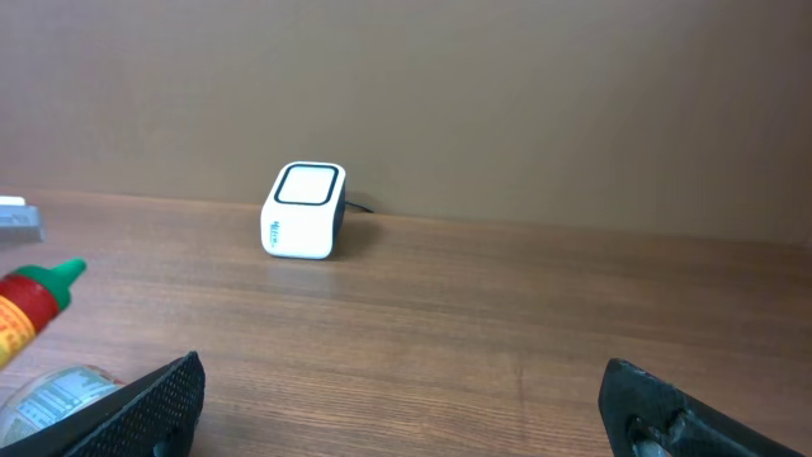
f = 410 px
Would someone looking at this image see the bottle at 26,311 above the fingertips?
Yes
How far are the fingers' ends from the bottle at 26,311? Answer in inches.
8.2in
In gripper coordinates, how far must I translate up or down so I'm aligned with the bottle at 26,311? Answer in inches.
Down: 1.9in
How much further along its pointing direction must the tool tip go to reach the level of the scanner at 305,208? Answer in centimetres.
38.9cm
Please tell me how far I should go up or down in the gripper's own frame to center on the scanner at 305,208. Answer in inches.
Down: 4.5in
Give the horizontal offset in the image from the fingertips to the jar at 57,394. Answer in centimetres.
Left: 19.3cm
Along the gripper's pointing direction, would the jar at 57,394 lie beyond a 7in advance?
No
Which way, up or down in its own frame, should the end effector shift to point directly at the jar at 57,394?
Down
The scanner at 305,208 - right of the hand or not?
No
